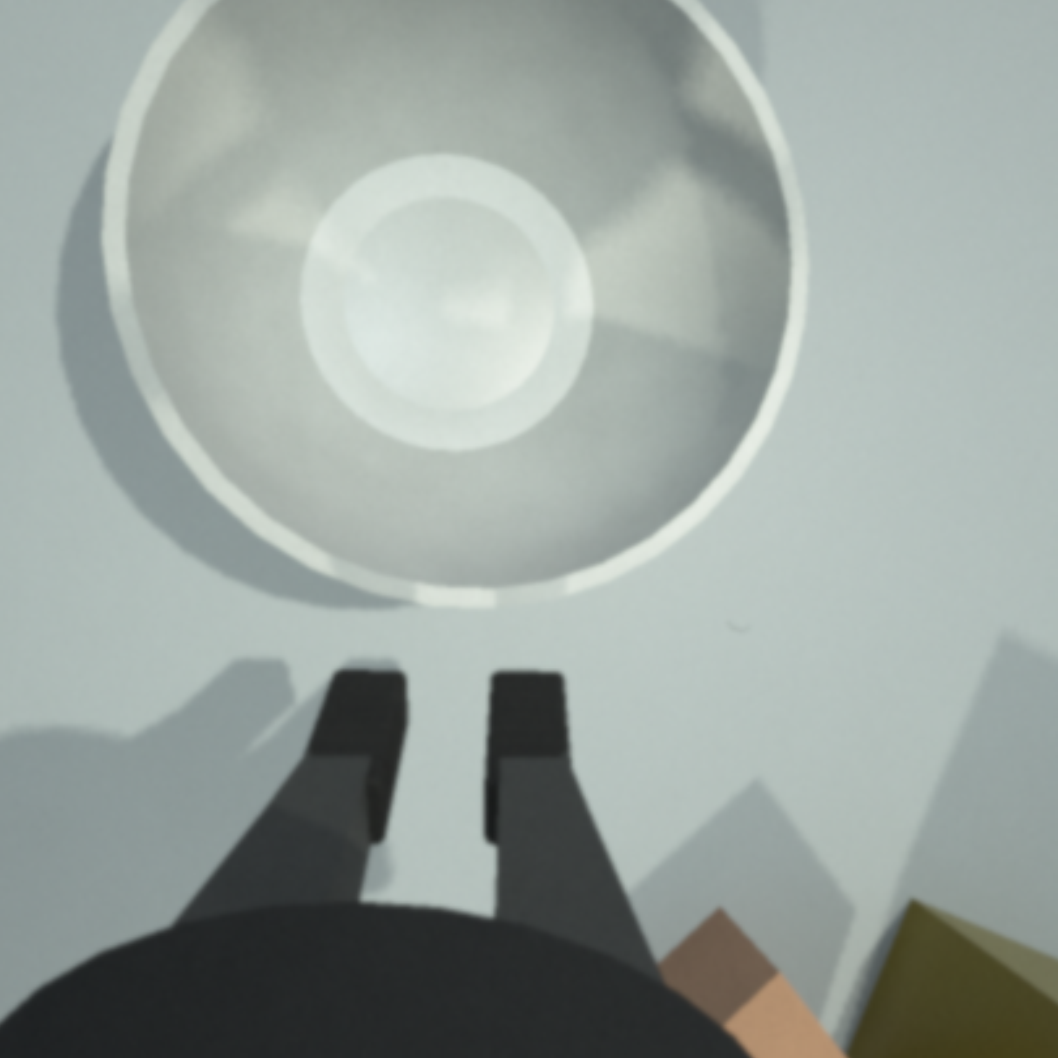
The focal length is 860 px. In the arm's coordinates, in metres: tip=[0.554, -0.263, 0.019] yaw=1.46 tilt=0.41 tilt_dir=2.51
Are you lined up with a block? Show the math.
Block: at (1041, 1041)
Spot straight below the gripper: (416, 636)
Error right in the image ≈ 0.114 m
Error up in the image ≈ -0.072 m
Image right, in the arm's axes = (cos(yaw), sin(yaw)) = (cos(1.46), sin(1.46)) = (0.111, 0.994)
Image up, in the arm's axes = (-sin(yaw), cos(yaw)) = (-0.994, 0.111)
Move = error right × image right + error up × image up = 0.114 × (0.111, 0.994) + (-0.072) × (-0.994, 0.111) = (0.084, 0.105) m
Goal = tip + move = (0.554, -0.263) + (0.084, 0.105) = (0.638, -0.158) m
Distance to move = √(0.084² + 0.105²) = 0.134 m
Lined up (within 0.02 m)? 0.134 ≥ 0.02, so no
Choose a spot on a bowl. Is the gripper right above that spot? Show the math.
Bowl: at (455, 246)
Spot straight below the gripper: (416, 636)
Error right in the image ≈ 0.007 m
Error up in the image ≈ 0.079 m
Image right, in the arm's axes = (cos(yaw), sin(yaw)) = (cos(1.46), sin(1.46)) = (0.111, 0.994)
Image up, in the arm's axes = (-sin(yaw), cos(yaw)) = (-0.994, 0.111)
Move = error right × image right + error up × image up = 0.007 × (0.111, 0.994) + 0.079 × (-0.994, 0.111) = (-0.078, 0.016) m
Goal = tip + move = (0.554, -0.263) + (-0.078, 0.016) = (0.476, -0.247) m
Distance to move = √((-0.078)² + 0.016²) = 0.080 m
Lined up (within 0.02 m)? 0.080 ≥ 0.02, so no
